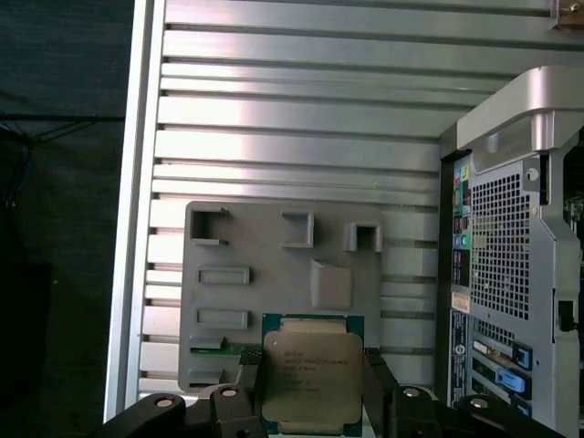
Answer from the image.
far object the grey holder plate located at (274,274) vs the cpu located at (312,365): grey holder plate
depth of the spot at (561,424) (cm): 22.9
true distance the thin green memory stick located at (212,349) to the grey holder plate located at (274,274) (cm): 10.1
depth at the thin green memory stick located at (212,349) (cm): 37.5
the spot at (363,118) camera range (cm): 41.5
